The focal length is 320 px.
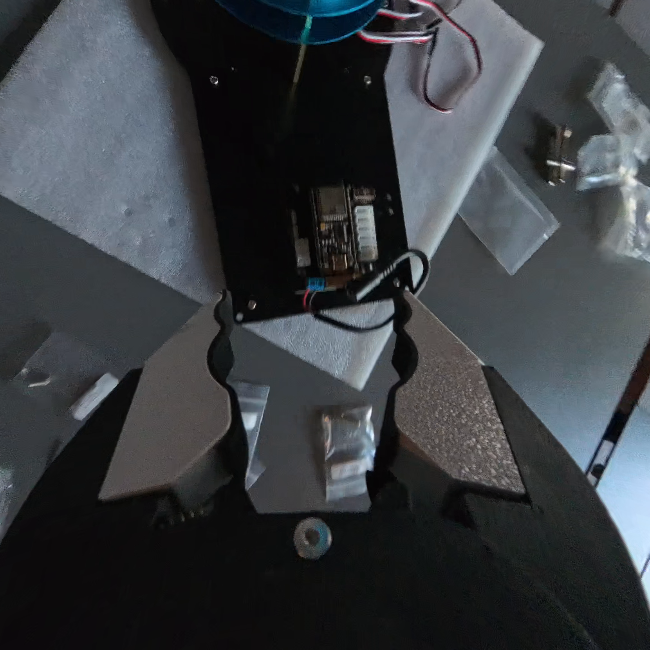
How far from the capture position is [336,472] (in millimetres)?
230

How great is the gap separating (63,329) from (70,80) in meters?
0.148

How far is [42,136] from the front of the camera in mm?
178

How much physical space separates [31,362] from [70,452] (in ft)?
0.553

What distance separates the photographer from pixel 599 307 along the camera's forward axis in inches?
11.24

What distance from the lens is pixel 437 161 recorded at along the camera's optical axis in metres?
0.236

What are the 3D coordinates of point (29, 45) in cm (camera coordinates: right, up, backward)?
(-17.1, 16.2, -17.4)

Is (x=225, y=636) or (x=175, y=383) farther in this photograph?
(x=175, y=383)

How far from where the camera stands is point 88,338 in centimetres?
19.1

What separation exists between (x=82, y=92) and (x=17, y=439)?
0.690ft

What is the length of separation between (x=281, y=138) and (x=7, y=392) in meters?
0.228

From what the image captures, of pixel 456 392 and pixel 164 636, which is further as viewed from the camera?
pixel 456 392

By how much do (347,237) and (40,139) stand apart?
0.190 metres

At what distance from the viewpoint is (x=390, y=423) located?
0.075 meters

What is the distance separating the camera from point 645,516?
1.014ft

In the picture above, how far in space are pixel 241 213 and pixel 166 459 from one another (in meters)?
0.169

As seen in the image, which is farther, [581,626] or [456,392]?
[456,392]

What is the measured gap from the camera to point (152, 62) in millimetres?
189

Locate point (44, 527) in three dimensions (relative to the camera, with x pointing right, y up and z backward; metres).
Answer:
(-0.049, -0.035, -0.055)

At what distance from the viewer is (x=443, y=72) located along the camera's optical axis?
236mm

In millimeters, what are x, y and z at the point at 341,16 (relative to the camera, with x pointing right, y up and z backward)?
(9, 166, -166)
